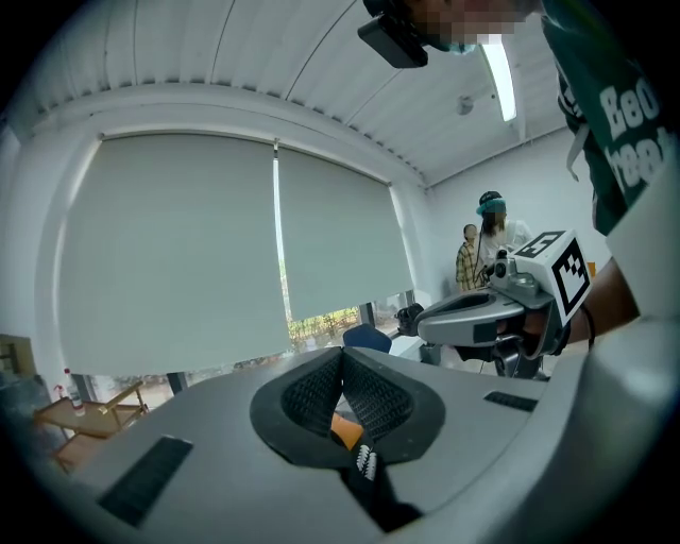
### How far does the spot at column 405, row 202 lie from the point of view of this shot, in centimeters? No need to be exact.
256cm

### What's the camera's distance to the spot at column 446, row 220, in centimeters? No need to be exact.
308cm

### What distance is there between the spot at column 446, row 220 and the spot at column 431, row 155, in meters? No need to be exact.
1.60m

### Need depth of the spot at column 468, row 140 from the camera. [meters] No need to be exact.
2.29m

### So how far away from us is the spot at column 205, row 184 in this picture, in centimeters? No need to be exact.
101cm

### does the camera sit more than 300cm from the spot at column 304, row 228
no

